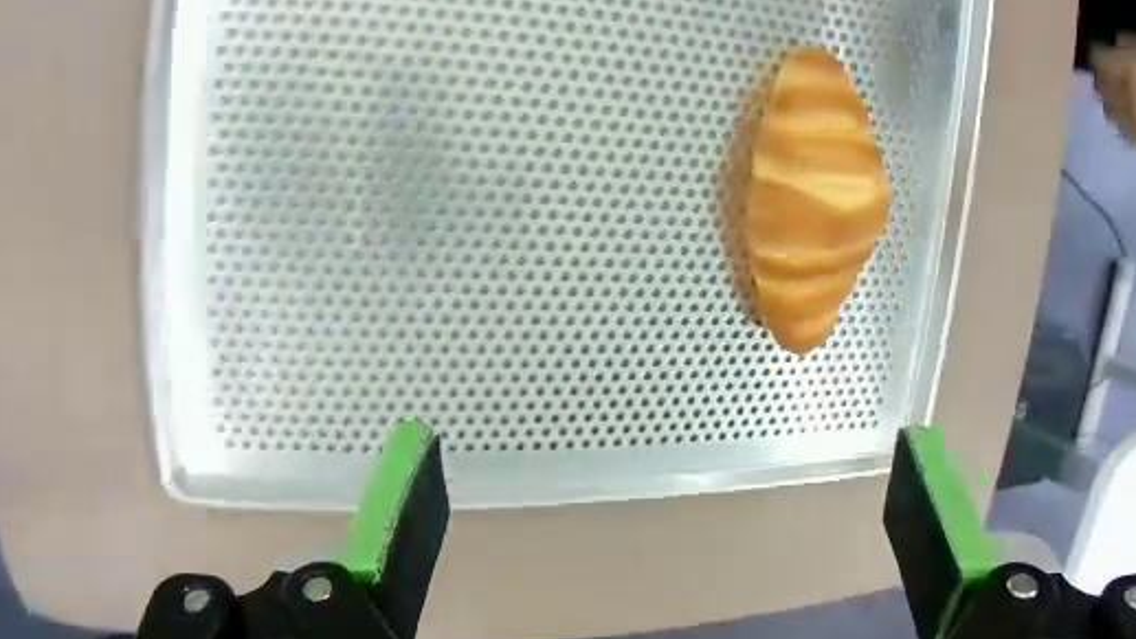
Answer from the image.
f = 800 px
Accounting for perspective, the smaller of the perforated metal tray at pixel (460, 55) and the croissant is the croissant.
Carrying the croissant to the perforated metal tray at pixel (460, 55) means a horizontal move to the left in the frame.
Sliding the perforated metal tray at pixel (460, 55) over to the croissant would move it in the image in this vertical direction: down.
